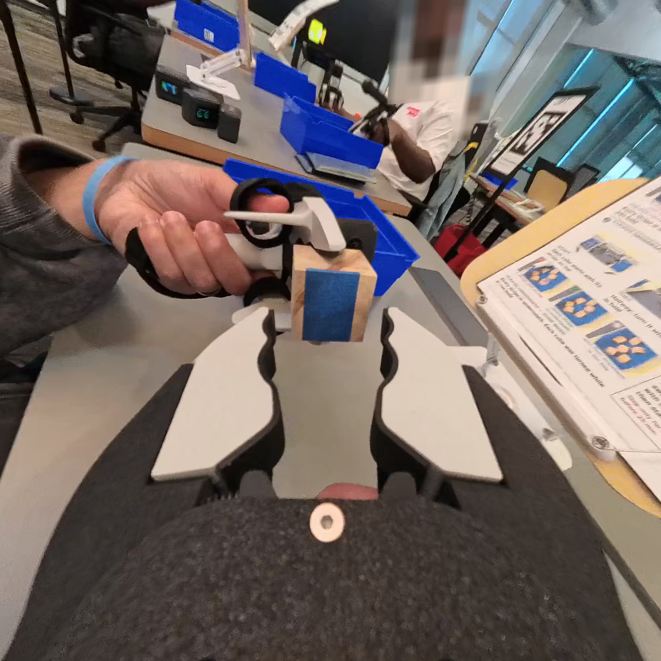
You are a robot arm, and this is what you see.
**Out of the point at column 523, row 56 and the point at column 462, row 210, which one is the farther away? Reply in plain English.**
Measured from the camera, the farther of the point at column 523, row 56 and the point at column 462, row 210 is the point at column 523, row 56.

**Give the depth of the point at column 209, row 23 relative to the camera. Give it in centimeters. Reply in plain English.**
The distance from the camera to the point at column 209, row 23 comes out to 135.6 cm.

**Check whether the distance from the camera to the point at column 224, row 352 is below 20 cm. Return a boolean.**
true

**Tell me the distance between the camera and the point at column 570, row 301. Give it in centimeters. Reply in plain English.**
The point at column 570, row 301 sits 32.6 cm from the camera.

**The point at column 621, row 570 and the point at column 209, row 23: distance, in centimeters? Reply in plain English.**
A straight line from the point at column 621, row 570 to the point at column 209, row 23 would be 226.6 cm long.

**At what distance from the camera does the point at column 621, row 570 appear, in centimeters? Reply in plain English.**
In this image, the depth of the point at column 621, row 570 is roughly 33.5 cm.

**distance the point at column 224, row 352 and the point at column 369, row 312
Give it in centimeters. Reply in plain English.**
The Euclidean distance from the point at column 224, row 352 to the point at column 369, row 312 measures 40.9 cm.

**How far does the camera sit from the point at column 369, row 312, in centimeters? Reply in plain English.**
The distance from the camera to the point at column 369, row 312 is 48.9 cm.

